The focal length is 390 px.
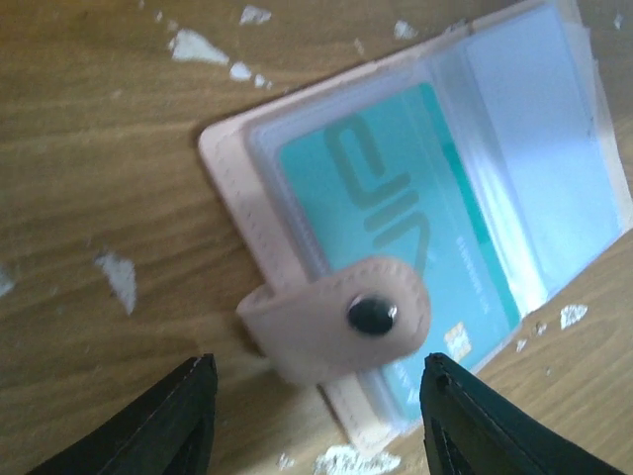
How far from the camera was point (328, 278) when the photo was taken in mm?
85

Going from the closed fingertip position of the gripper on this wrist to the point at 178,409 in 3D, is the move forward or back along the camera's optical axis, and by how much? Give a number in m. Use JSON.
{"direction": "back", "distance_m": 0.020}

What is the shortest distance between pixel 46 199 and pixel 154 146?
0.026 m

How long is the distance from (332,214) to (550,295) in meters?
0.099

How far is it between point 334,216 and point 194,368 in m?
0.050

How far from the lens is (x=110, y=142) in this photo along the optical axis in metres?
0.088

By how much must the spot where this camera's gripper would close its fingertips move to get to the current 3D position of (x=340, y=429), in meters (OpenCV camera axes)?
(0.007, 0.022, 0.020)

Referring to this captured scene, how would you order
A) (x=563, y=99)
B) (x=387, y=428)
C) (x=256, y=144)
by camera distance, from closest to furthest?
(x=256, y=144) → (x=387, y=428) → (x=563, y=99)

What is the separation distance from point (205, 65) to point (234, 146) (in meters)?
0.021

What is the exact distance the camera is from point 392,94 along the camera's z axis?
0.109 m

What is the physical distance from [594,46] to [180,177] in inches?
7.16

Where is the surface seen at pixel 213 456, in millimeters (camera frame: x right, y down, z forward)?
(-26, 55, 99)

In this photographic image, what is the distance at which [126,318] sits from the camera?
0.090 meters

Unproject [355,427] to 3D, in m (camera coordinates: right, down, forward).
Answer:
(0.012, 0.056, 0.117)

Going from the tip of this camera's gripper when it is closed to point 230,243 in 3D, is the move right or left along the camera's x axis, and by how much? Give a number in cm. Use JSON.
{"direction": "left", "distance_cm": 2.2}

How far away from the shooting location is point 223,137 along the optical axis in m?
0.098

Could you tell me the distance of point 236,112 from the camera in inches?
3.96

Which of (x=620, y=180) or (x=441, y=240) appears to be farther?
(x=620, y=180)

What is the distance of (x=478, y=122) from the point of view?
0.124 meters

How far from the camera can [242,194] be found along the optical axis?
0.324 ft

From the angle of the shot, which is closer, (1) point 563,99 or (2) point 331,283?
(2) point 331,283

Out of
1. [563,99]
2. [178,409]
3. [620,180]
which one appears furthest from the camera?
[620,180]

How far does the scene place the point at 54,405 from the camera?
8.4 centimetres

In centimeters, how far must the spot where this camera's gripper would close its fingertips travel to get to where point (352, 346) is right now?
1.6

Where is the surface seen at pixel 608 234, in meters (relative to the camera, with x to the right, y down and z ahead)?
(0.127, -0.003, 0.166)

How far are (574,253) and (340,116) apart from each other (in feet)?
0.372
